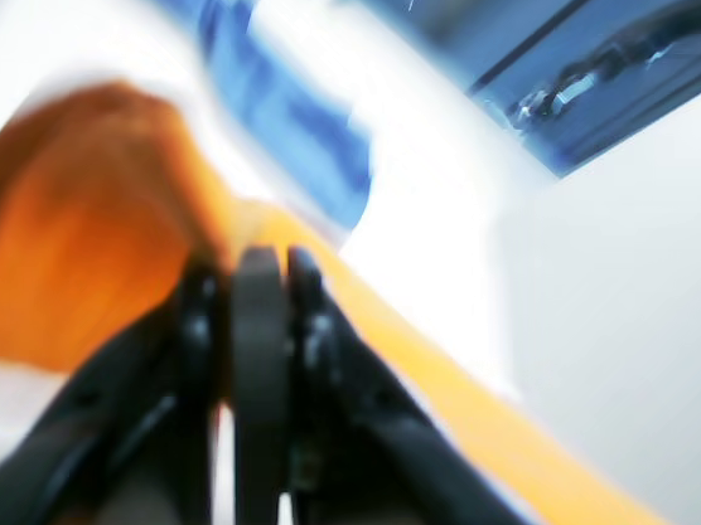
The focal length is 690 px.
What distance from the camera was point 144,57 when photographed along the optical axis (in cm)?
67.7

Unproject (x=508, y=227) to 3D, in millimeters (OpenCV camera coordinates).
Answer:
(202, -43, 957)

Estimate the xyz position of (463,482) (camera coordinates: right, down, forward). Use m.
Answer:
(0.012, 0.023, 0.072)

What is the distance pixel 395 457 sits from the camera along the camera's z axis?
0.249ft

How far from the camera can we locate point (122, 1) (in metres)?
0.700

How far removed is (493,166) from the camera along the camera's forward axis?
3.532 feet

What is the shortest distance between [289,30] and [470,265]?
37.0 cm

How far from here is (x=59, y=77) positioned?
592mm

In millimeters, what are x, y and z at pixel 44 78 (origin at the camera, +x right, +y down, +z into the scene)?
(-266, -160, 580)

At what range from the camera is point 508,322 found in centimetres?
88.3

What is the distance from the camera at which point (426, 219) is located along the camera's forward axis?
88.2 cm

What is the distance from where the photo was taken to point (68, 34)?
624 mm

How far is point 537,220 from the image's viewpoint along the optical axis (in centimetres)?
93.2
